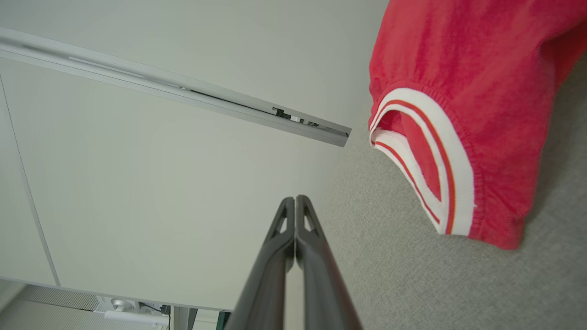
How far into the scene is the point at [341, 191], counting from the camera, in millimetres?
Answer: 358 millimeters
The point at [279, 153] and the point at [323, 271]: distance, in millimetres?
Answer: 672 millimeters
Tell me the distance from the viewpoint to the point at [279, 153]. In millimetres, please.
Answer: 724 millimeters
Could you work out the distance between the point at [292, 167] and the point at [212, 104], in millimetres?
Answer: 304 millimeters
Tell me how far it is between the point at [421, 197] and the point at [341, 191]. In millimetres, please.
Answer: 183 millimeters
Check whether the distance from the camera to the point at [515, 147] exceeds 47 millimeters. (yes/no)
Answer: Yes
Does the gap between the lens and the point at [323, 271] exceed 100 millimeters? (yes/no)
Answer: No
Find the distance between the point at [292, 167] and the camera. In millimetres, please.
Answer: 745 millimeters
